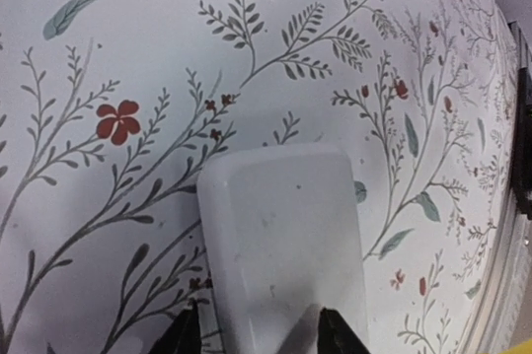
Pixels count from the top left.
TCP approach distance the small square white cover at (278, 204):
17 mm
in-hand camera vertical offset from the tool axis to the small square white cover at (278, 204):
33 mm up
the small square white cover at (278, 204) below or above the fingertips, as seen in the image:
above
